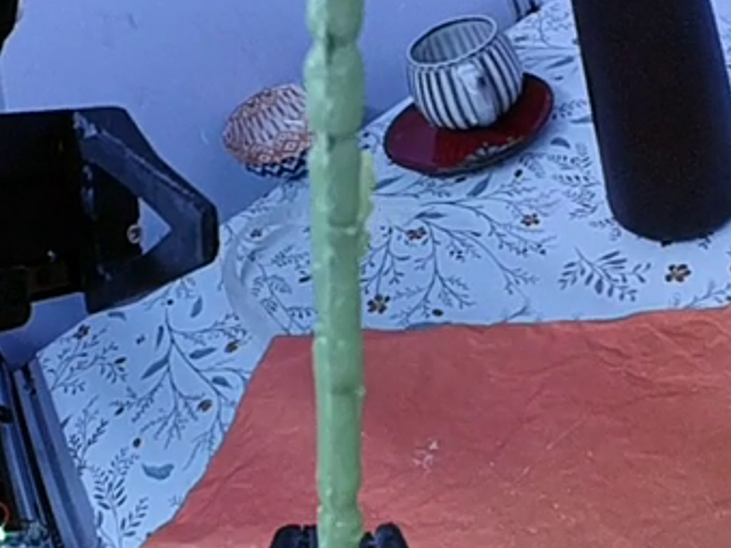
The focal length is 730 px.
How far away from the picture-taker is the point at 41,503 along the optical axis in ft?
1.572

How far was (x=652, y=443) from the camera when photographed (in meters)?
0.353

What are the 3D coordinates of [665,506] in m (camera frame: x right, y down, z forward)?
(0.144, 0.115, 0.324)

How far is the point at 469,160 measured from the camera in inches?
23.51

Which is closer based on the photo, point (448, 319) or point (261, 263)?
point (448, 319)

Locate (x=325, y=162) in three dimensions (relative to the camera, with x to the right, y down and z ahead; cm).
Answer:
(-0.4, -1.0, 6.7)

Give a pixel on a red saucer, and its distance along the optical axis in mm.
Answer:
[452,145], 619 mm

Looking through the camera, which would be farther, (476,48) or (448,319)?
(476,48)

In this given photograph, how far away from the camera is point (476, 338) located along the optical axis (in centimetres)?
45.8

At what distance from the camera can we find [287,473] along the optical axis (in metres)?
0.428

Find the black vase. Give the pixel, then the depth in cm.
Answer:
(661, 76), 37.8 cm

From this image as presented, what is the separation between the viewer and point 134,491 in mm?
462

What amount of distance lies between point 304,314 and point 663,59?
30.9 cm

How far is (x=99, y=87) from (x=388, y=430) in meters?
0.431

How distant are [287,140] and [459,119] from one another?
0.179 m

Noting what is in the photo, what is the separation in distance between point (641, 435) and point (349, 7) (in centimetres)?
34.6

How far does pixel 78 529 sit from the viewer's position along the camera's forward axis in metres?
0.450

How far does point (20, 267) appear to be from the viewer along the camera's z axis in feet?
0.701

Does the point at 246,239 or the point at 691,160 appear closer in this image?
the point at 691,160
